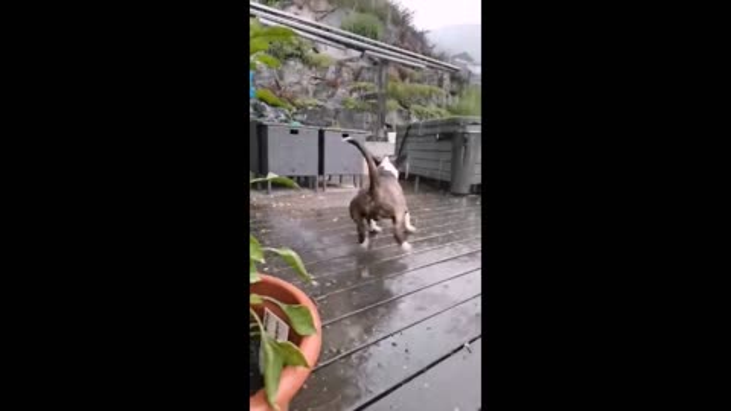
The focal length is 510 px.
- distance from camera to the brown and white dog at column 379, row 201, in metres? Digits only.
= 3.40
